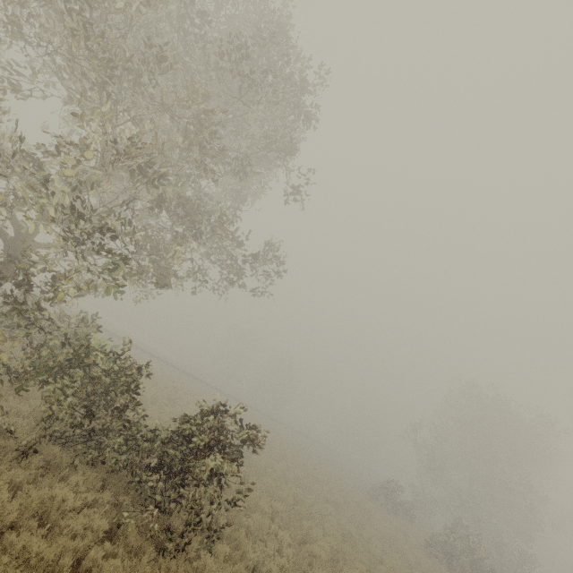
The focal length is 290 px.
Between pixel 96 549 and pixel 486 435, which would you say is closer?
pixel 96 549

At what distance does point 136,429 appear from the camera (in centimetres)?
877

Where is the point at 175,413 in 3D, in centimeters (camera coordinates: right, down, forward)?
(-736, 837, 1892)

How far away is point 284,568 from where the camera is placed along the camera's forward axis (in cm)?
891

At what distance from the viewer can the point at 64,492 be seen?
636 cm

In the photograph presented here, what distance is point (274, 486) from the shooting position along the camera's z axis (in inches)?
626

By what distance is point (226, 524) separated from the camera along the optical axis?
341 inches

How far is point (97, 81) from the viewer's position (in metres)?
7.67

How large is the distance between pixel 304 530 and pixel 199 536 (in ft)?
21.7

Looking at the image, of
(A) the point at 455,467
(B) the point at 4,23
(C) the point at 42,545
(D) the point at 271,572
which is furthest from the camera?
(A) the point at 455,467

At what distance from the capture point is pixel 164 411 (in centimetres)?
1794

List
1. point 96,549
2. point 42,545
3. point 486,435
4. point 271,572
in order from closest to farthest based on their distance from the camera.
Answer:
point 42,545
point 96,549
point 271,572
point 486,435

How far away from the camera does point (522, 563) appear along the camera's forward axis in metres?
27.5

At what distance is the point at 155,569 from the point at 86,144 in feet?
29.9

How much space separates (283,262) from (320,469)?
83.9 ft

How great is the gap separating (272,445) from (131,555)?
73.3 ft

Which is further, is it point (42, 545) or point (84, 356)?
point (84, 356)

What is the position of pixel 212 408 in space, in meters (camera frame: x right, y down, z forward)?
(-2.22, 3.67, 8.61)

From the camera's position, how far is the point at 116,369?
789 cm

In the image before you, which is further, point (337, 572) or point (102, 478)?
point (337, 572)
